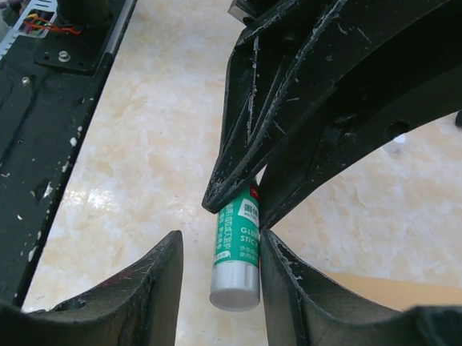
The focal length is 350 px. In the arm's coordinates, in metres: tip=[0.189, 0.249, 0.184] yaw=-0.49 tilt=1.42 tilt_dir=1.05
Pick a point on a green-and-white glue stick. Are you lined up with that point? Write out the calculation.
Green-and-white glue stick: at (236, 291)
Where the gripper would land if lowered straight down: (221, 239)
Offset right in the picture ≈ 0.003 m
Offset up in the picture ≈ -0.025 m
Picture right, in the arm's axes = (cos(yaw), sin(yaw)) = (cos(-0.49), sin(-0.49)) = (0.882, -0.471)
Picture up, in the arm's axes = (-sin(yaw), cos(yaw)) = (0.471, 0.882)
Move = offset right · picture right + offset up · picture up = 0.003 · (0.882, -0.471) + (-0.025) · (0.471, 0.882) = (-0.009, -0.023) m
Target = tip + move = (0.189, 0.249) + (-0.009, -0.023) = (0.180, 0.226) m
Length of the move = √((-0.009)² + (-0.023)²) = 0.025 m
Lined up (within 0.02 m)? 0.025 ≥ 0.02, so no
